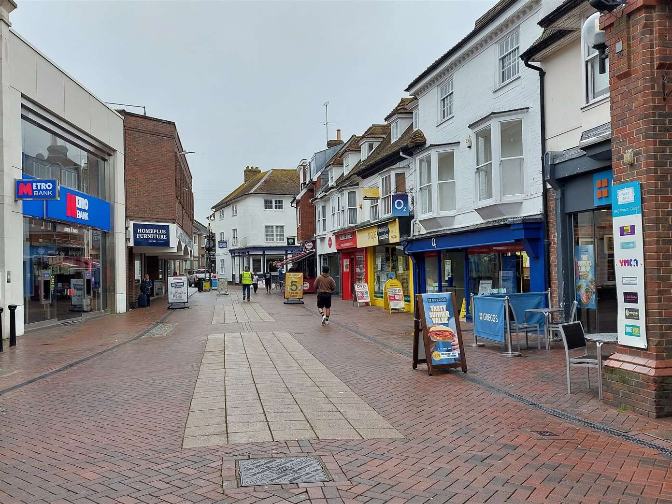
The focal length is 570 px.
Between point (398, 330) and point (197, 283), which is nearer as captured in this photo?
point (398, 330)

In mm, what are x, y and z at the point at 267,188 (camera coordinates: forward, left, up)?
(60691, 7368, 6758)

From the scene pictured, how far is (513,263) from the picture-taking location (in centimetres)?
1513

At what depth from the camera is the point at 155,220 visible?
27151 mm

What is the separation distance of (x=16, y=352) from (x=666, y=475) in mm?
11764

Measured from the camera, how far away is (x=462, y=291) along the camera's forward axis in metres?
18.0

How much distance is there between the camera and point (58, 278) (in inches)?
699

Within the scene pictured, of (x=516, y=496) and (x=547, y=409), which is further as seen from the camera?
(x=547, y=409)

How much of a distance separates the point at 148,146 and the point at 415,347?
21.6m

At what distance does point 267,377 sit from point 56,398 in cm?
296

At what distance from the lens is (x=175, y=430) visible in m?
5.86

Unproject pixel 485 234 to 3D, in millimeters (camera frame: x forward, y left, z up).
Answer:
(15120, -3858, 464)

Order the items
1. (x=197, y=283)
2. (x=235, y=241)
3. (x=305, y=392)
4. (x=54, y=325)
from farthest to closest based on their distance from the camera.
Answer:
(x=235, y=241) → (x=197, y=283) → (x=54, y=325) → (x=305, y=392)

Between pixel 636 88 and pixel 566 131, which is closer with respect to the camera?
pixel 636 88

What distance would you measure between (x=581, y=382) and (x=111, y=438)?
6.13 metres

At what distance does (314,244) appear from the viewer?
36266 mm

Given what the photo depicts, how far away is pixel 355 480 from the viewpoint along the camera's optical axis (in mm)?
4475

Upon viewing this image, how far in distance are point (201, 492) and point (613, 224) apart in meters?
5.38

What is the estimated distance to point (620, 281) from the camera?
6.82 m

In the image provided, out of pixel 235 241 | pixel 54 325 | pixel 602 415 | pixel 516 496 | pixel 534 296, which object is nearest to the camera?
pixel 516 496

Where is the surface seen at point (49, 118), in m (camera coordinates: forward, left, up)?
(17.03, 8.81, 4.09)

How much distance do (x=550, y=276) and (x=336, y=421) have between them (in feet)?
28.4

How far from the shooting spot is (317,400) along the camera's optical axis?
23.3ft
